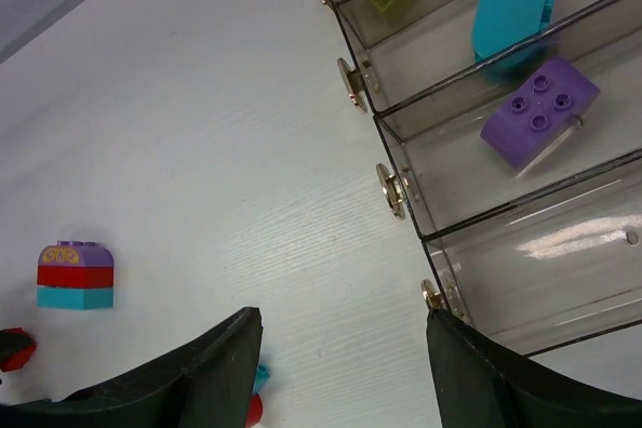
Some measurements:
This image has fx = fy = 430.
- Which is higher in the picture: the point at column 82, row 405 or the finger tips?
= The finger tips.
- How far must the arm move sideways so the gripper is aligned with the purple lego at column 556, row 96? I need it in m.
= right 0.118
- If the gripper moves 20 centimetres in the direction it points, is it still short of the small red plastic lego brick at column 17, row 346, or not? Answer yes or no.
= No.
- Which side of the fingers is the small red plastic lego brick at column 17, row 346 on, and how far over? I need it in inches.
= left 12.7
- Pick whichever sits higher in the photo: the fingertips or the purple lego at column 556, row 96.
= The purple lego at column 556, row 96.
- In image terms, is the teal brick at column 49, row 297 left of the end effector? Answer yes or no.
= Yes.
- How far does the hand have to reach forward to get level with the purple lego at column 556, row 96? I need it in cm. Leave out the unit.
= 14.0
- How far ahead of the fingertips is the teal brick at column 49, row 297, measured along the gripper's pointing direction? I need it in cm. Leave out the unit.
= 14.6
